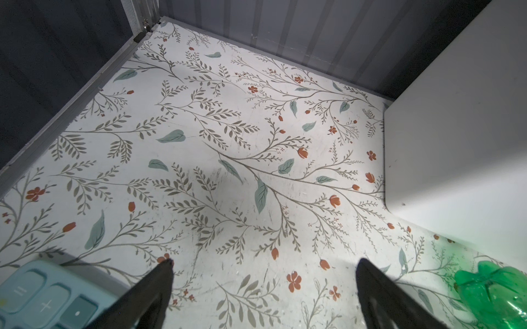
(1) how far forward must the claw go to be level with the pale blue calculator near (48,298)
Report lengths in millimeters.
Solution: 21mm
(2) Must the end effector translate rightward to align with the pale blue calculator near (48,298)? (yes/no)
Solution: No
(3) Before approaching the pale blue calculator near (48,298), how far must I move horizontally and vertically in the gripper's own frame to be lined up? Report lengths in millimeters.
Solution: 158mm to the left and 56mm down
